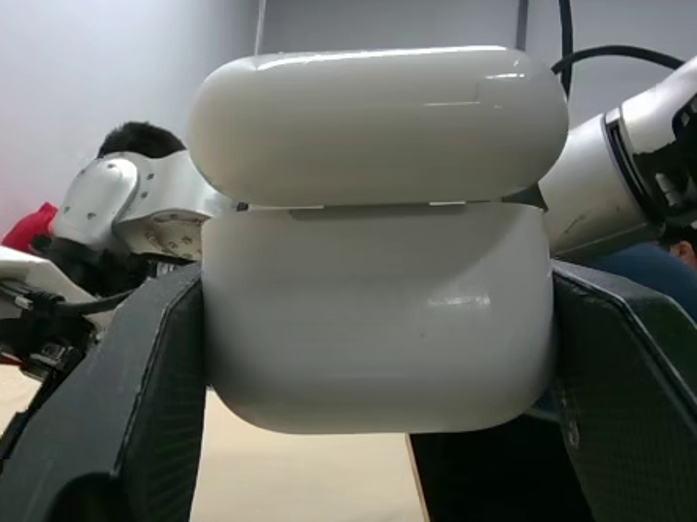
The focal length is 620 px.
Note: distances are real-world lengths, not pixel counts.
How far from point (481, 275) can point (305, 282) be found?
0.081 feet

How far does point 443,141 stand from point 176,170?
0.921 ft

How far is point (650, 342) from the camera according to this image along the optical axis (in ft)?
0.231

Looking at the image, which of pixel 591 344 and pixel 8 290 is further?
pixel 8 290

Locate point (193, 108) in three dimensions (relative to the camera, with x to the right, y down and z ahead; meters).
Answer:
(-0.022, -0.022, 0.085)

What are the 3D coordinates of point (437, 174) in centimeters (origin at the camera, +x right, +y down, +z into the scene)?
(1.2, -1.2, 8.4)

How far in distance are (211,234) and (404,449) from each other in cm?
50.0

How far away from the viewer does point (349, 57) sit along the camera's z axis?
0.082m

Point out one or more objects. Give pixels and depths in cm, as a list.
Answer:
- case [379, 235]: 8.9 cm

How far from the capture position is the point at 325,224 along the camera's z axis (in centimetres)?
8.9

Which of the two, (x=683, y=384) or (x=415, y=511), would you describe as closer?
(x=683, y=384)

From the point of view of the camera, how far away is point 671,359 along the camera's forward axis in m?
0.067

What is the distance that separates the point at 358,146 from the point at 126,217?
0.274 meters

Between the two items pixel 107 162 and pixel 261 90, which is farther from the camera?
pixel 107 162

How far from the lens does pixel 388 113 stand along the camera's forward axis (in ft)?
0.262

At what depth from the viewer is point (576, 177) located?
0.296 m

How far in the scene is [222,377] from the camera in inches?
3.49

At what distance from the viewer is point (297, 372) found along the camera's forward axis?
8.6 centimetres
